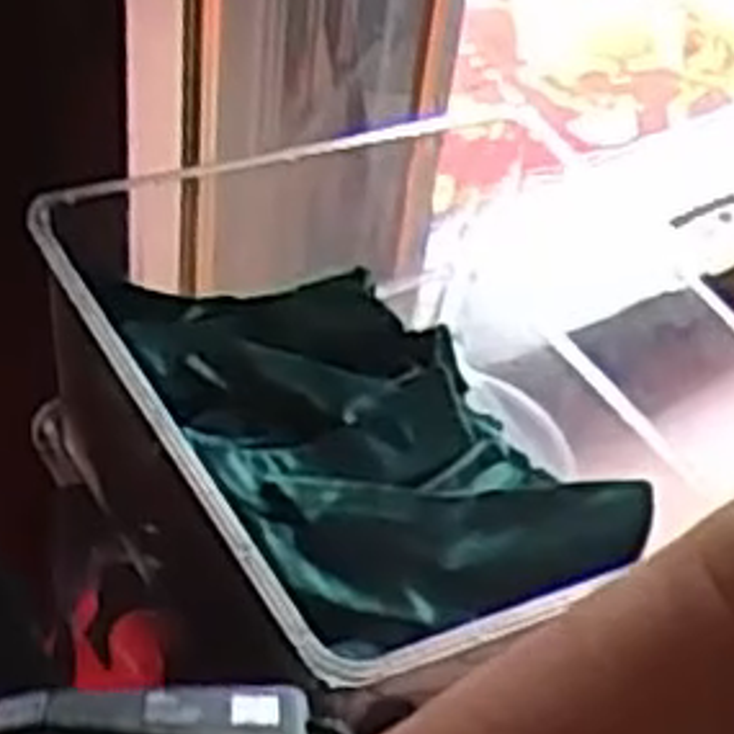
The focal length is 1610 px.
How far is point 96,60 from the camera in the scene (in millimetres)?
982

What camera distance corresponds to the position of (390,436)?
2.617 feet

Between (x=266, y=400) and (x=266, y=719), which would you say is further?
(x=266, y=400)

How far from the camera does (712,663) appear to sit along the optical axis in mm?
353

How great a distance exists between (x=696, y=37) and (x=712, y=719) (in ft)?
6.975

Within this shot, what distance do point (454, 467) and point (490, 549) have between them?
68 millimetres

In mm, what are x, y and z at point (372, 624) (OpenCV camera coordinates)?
(2, 110, 686)

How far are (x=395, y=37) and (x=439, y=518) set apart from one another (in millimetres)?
1339

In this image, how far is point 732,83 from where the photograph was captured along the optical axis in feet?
7.355

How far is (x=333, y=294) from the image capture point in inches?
34.36

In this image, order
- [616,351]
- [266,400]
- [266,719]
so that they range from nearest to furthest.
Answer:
[266,719] → [266,400] → [616,351]

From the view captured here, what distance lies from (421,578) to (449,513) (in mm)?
50

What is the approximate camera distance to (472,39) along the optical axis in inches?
86.53

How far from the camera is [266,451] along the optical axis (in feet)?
2.458

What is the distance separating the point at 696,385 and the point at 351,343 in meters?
0.931

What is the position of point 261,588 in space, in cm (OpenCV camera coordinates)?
(-4.1, 8.7, 62.8)

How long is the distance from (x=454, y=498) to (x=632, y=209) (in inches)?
45.42

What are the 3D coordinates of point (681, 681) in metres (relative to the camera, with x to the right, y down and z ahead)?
(0.068, 0.068, 0.354)

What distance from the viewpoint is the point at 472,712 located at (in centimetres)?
35.9

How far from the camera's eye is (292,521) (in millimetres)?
704

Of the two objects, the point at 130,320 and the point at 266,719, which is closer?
the point at 266,719

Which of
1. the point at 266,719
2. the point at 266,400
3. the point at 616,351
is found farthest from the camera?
the point at 616,351

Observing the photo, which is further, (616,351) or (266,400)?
(616,351)
